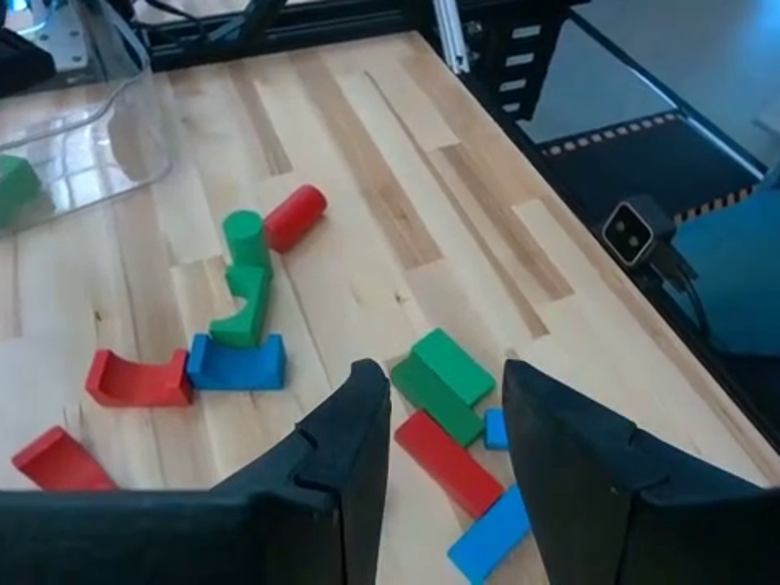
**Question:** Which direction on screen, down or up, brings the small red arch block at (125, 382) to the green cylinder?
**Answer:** Up

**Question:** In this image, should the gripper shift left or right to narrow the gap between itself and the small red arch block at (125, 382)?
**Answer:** Left

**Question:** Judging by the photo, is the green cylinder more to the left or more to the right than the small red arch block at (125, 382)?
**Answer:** Right

